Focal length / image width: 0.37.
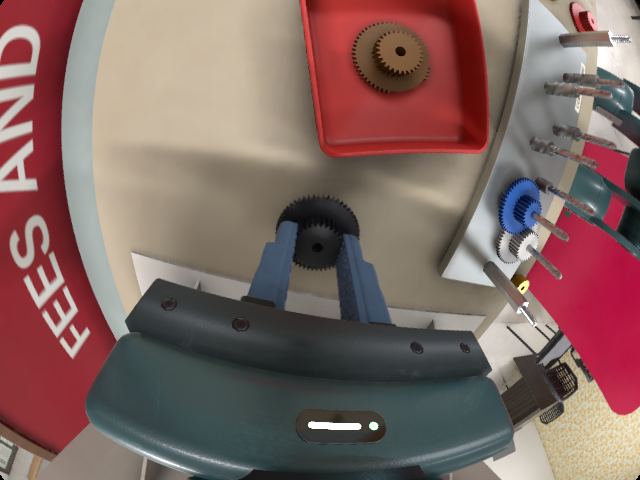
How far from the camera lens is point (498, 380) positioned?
80.90 inches

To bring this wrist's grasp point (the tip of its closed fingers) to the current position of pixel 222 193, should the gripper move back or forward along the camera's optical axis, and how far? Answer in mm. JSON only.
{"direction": "forward", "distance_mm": 19}

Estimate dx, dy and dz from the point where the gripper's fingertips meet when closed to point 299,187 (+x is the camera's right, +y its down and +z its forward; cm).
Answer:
(-1.3, -3.9, 1.8)

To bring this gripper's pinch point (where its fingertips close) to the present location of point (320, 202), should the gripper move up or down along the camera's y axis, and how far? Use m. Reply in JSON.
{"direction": "up", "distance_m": 0.024}

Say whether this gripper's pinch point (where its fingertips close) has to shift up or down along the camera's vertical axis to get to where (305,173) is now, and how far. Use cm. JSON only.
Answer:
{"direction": "up", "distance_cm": 4.8}

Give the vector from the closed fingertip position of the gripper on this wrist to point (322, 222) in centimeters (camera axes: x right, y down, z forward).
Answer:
(0.3, -1.1, -1.2)

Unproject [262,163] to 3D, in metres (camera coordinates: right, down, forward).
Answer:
(-0.041, -0.055, 0.161)

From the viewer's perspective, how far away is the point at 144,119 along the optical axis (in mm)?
138

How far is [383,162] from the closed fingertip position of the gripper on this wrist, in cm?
7.4

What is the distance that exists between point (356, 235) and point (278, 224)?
51 millimetres

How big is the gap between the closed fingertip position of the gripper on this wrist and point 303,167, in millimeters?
54

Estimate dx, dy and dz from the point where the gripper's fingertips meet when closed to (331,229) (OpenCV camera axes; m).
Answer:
(0.009, -0.007, -0.014)

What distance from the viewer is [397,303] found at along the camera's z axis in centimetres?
22.7

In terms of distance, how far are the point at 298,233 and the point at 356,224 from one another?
4.0 cm

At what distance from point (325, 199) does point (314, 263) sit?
40mm

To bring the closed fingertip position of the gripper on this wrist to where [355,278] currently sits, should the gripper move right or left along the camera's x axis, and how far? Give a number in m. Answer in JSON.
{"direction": "right", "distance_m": 0.018}

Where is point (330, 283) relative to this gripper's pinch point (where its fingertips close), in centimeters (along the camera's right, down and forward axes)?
(1.1, 3.8, 6.1)

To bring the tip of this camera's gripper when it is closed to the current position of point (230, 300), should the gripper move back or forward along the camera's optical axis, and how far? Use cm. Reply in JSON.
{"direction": "back", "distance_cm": 9.1}

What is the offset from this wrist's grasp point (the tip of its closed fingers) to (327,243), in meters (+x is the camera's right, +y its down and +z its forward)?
(0.006, 0.001, -0.010)

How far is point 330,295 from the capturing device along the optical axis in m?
0.220
